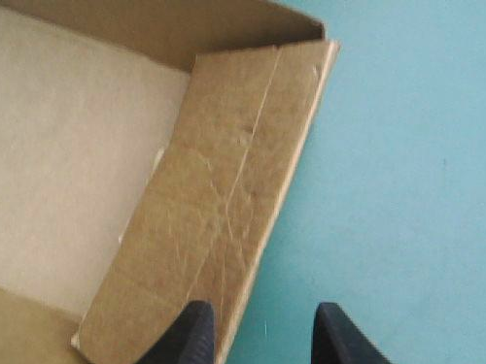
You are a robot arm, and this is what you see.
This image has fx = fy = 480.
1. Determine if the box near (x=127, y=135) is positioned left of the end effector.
Yes.
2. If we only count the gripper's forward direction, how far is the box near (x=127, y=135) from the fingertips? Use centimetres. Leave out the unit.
21
